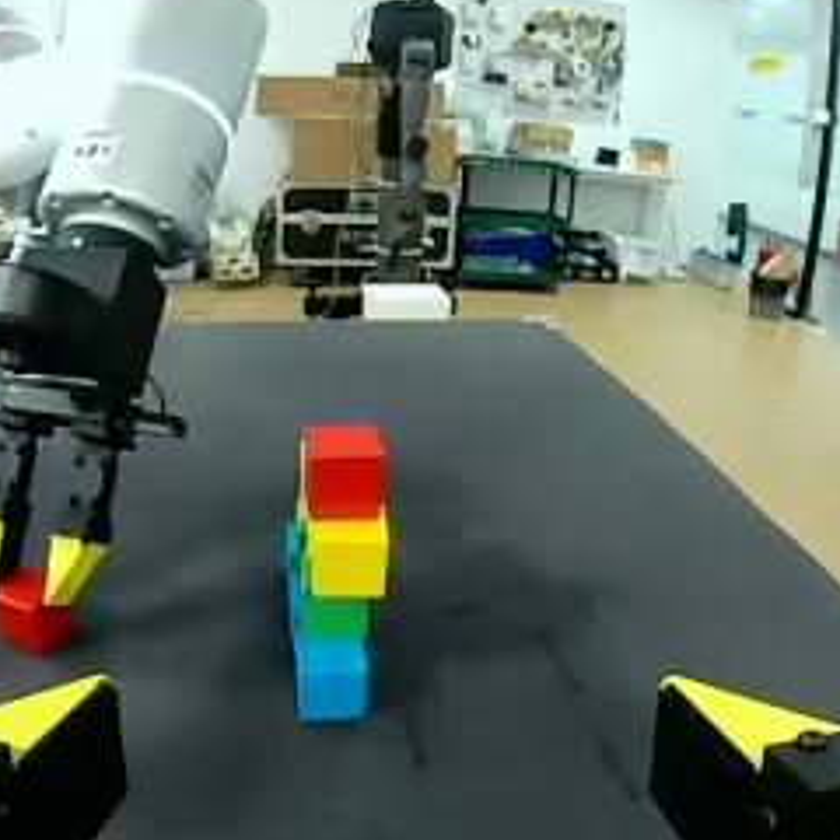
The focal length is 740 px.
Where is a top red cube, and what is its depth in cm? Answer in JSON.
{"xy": [341, 453], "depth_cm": 29.7}
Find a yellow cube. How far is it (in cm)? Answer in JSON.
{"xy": [348, 551], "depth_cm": 29.4}
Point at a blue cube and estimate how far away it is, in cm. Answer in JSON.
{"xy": [334, 666], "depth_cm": 30.7}
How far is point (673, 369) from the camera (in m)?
3.098
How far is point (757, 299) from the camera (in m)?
4.148
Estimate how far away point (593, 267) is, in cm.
453.3
